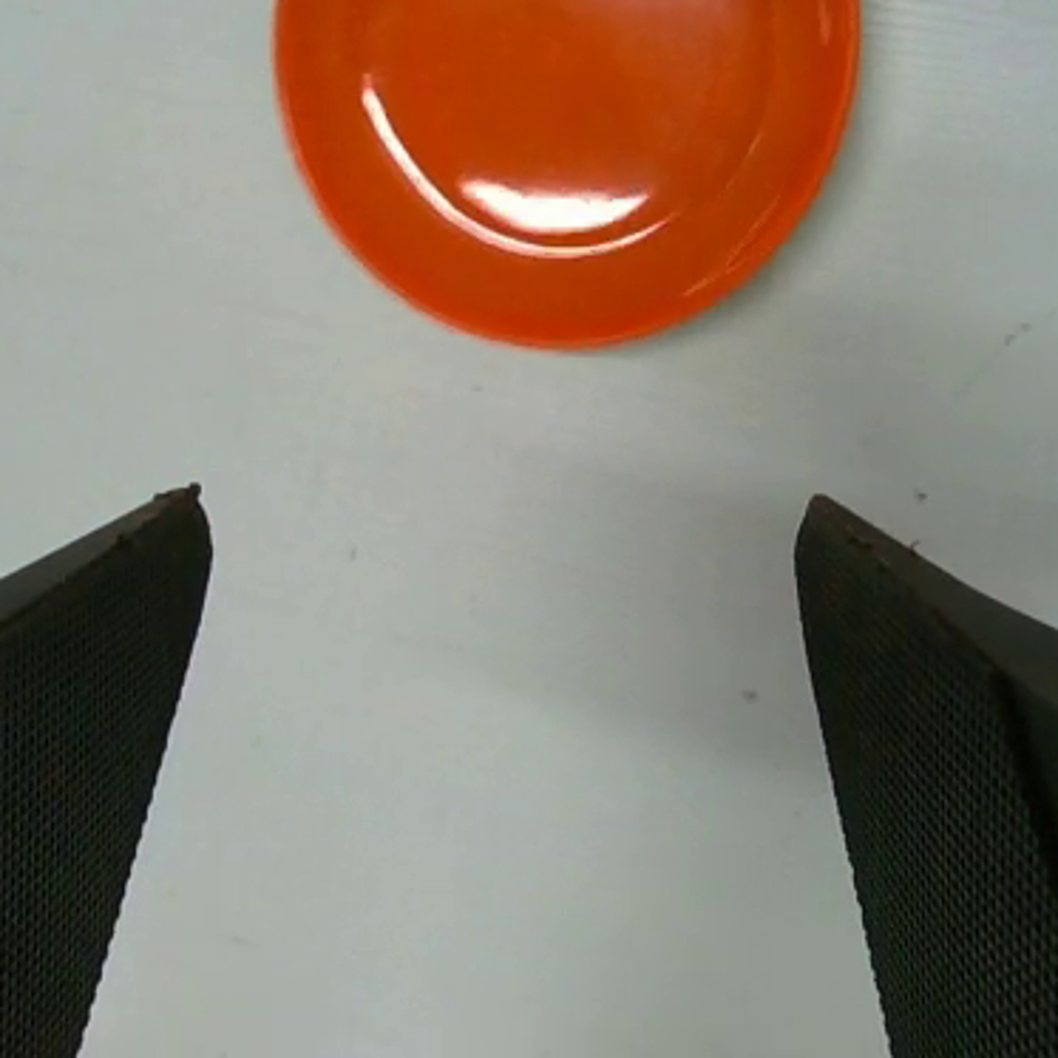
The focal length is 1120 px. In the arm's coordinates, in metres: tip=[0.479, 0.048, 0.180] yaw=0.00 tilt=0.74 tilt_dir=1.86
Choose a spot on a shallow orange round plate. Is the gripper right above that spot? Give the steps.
Shallow orange round plate: at (565, 26)
Where the gripper would land: (675, 352)
Offset right in the picture ≈ -0.030 m
Offset up in the picture ≈ 0.086 m
Picture right, in the arm's axes = (cos(yaw), sin(yaw)) = (cos(0.00), sin(0.00)) = (1.000, 0.000)
Picture up, in the arm's axes = (-sin(yaw), cos(yaw)) = (0.000, 1.000)
Move = offset right × picture right + offset up × picture up = -0.030 × (1.000, 0.000) + 0.086 × (0.000, 1.000) = (-0.030, 0.086) m
New position = tip + move = (0.479, 0.048) + (-0.030, 0.086) = (0.449, 0.134) m
Length of the move = √((-0.030)² + 0.086²) = 0.091 m
Lined up (within 0.02 m)? 0.091 ≥ 0.02, so no
